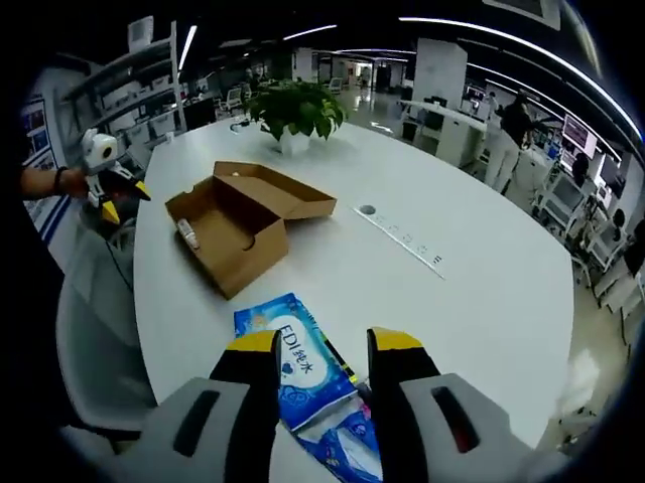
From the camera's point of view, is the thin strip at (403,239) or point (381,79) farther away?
Point (381,79)
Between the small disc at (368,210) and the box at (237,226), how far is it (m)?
About 0.323 metres
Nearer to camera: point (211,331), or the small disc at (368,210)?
Point (211,331)
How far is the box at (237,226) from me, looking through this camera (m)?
About 0.474 metres
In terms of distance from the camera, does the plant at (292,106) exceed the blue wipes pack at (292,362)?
Yep
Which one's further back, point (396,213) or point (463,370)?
Point (396,213)
